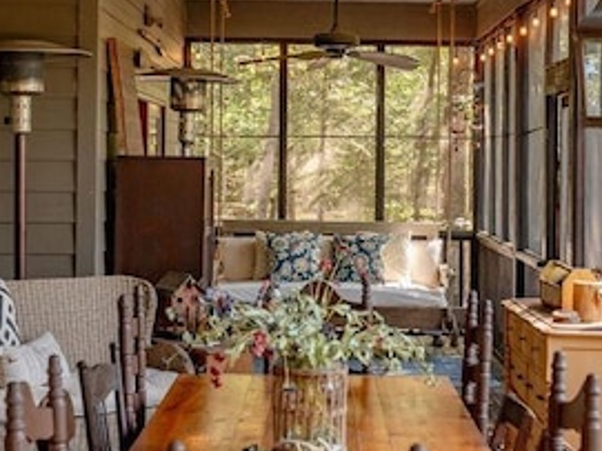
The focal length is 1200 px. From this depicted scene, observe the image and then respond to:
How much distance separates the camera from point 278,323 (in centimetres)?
317

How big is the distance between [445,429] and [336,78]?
325 inches

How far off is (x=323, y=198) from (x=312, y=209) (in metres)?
0.15

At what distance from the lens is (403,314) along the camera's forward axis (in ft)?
30.9

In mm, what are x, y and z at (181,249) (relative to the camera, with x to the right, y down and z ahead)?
(-705, 141, 7142)

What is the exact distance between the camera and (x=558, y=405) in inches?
118

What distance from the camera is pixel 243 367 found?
504cm

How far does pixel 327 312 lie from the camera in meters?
3.45

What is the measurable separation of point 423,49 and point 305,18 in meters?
1.19

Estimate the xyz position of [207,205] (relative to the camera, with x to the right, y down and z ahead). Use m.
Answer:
(-0.56, -0.12, 7.32)

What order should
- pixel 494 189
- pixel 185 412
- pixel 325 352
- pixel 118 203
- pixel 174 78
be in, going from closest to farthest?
pixel 325 352 → pixel 185 412 → pixel 118 203 → pixel 174 78 → pixel 494 189

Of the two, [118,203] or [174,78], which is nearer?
[118,203]

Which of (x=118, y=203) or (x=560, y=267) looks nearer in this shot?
(x=560, y=267)

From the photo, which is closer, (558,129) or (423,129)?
(558,129)

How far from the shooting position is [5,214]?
6.67 metres

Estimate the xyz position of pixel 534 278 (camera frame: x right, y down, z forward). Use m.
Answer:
(1.62, 0.37, 8.36)

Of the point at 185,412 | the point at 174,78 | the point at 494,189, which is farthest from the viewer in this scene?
the point at 494,189

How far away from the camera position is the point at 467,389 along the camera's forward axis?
13.6 feet

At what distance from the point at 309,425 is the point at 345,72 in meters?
8.67

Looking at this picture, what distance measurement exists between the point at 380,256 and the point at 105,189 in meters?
3.79

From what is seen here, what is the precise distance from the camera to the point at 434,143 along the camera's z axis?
11588mm

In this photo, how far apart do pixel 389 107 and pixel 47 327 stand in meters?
5.97

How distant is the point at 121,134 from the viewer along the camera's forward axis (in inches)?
288
